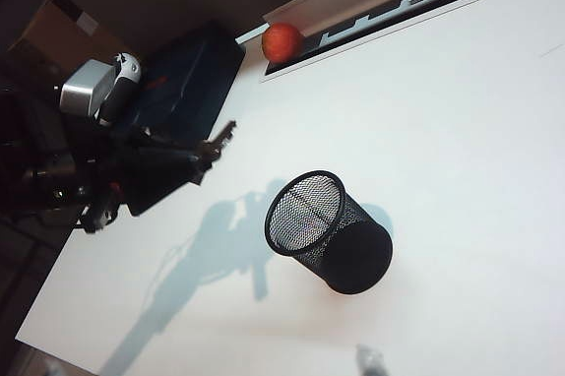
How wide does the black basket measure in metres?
0.075 m
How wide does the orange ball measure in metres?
0.069 m
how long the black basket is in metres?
0.128 m
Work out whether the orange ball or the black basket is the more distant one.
the orange ball
